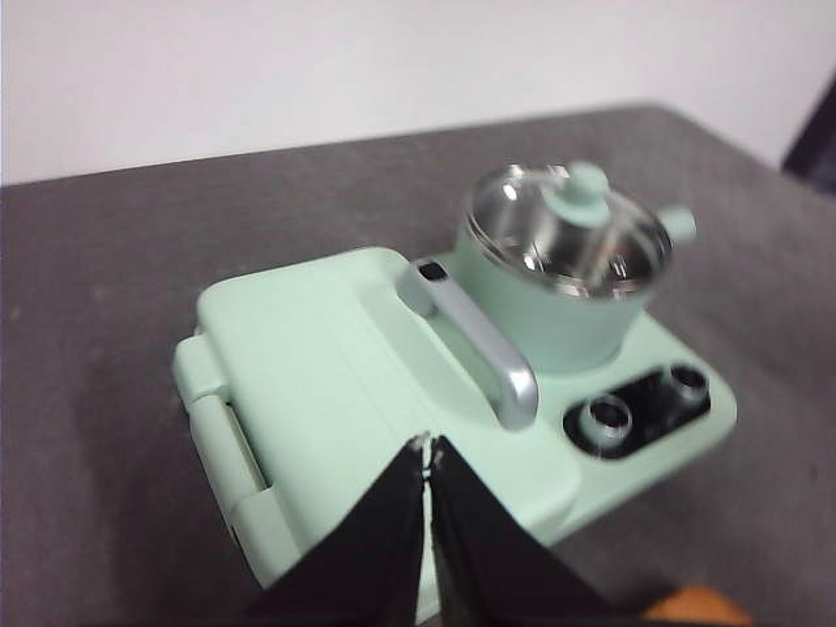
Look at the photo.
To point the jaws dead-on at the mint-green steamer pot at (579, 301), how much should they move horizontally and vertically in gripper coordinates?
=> Right by 9.9 centimeters and down by 5.9 centimeters.
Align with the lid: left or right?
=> Right.
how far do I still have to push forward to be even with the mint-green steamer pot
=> 26.6 centimeters.
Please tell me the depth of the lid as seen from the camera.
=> 43.1 centimeters.
